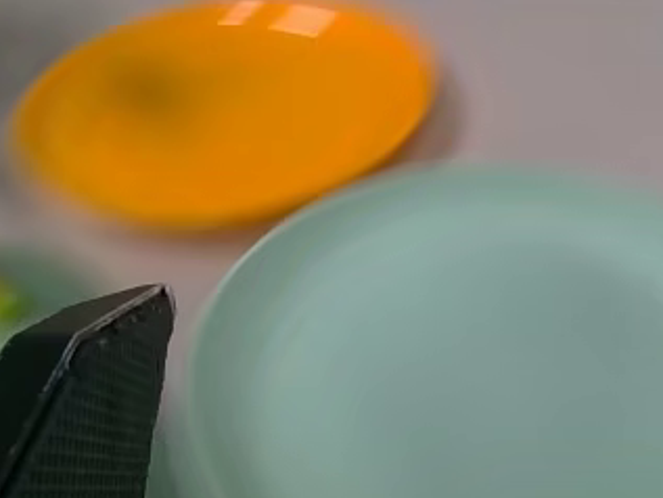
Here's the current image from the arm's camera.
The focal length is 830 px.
am i right that the spot at 492,471 is further from camera than the spot at 649,241
No

Find the depth of the spot at 57,383. (Unit: cm) Number only.
7.1

Roughly how far is the spot at 561,279 from the spot at 494,268 in the actual scene in cm? Number only.
2.5

quick check: the spot at 266,352 or the spot at 337,99 closer to cam?
spot at 266,352

